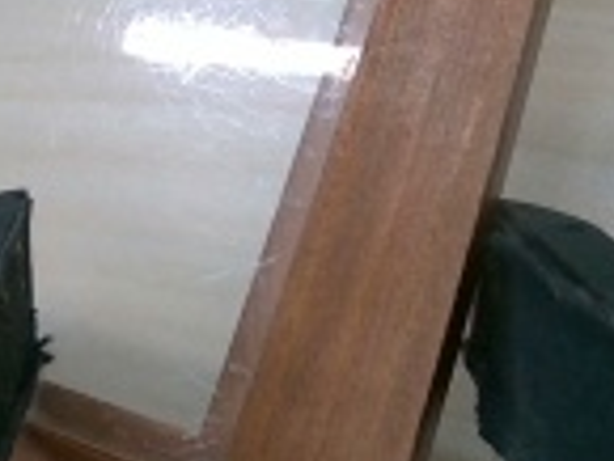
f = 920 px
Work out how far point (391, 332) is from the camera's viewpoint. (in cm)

9 cm.

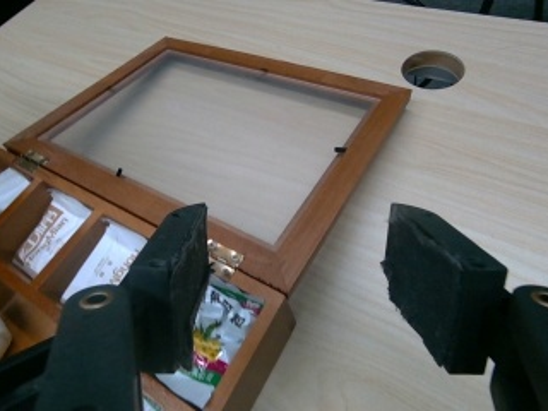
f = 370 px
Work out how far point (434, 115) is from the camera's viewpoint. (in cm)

29 cm.

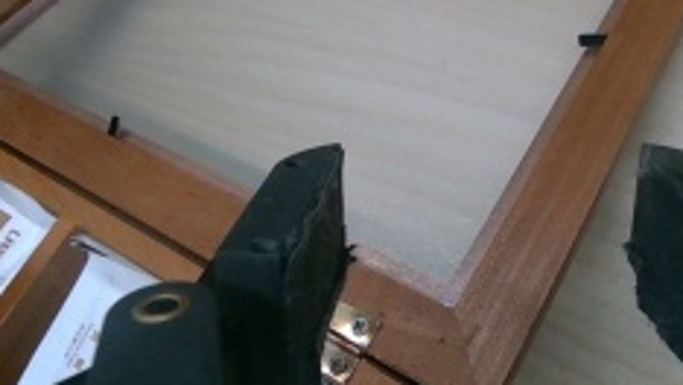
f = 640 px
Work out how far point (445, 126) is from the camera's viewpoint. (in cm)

22 cm.

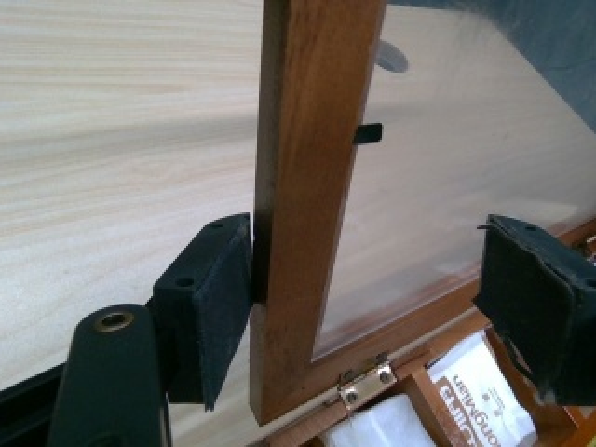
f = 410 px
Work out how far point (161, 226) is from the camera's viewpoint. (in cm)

21 cm.

